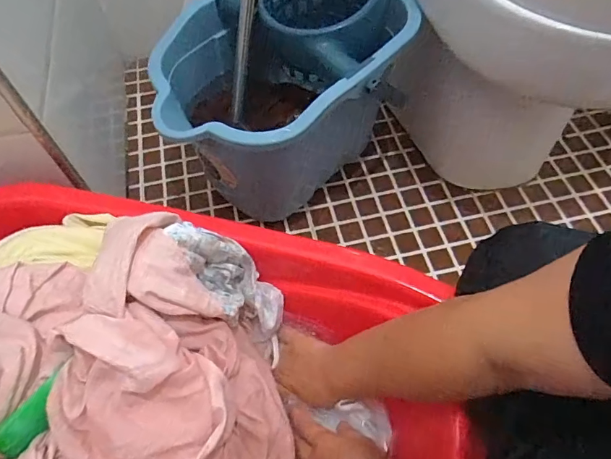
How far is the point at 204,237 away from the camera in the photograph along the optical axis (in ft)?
1.44

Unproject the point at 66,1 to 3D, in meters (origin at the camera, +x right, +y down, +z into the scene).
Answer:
(-0.516, -0.491, 0.864)

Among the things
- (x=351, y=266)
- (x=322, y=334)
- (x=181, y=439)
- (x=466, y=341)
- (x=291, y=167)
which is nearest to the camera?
(x=466, y=341)

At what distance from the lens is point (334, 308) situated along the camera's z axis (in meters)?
0.52

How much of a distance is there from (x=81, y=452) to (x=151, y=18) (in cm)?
88.7

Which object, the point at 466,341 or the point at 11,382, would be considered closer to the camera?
the point at 466,341

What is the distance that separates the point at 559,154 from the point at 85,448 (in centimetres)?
89.8

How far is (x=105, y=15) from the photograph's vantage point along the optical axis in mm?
907

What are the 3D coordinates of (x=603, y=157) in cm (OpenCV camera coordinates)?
(58.9, -14.5, 88.1)

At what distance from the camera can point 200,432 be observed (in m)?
0.37

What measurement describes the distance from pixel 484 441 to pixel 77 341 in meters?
0.36

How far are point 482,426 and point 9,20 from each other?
3.617 ft

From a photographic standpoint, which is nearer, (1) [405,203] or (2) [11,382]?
(2) [11,382]

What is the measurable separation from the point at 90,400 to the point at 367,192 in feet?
1.91

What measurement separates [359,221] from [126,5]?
0.69 m

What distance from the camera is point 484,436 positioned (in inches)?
15.16

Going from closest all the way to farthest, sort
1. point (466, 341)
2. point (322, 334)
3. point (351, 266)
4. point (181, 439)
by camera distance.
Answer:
point (466, 341), point (181, 439), point (351, 266), point (322, 334)

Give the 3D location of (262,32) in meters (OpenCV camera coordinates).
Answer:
(-0.064, -0.288, 0.606)

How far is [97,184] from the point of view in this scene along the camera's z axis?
0.76 meters

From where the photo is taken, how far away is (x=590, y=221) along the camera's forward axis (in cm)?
77.7

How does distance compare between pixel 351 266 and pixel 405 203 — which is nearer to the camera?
pixel 351 266

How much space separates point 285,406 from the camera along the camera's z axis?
20.13 inches

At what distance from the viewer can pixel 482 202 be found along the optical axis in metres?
0.80
